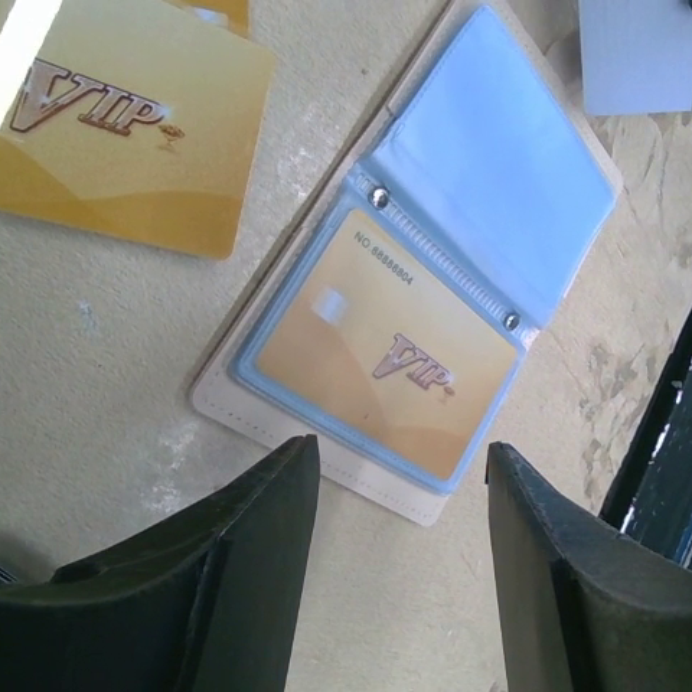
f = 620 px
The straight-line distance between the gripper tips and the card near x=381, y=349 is 5.1 centimeters.
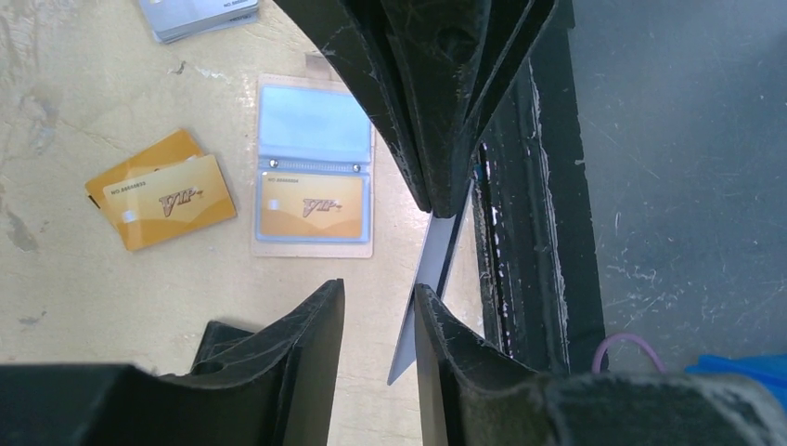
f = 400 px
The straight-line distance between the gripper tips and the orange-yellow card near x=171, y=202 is 24.7 centimeters.
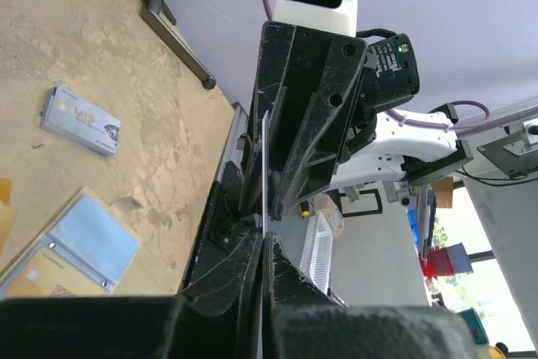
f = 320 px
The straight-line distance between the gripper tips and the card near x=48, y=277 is 28.3 centimeters.
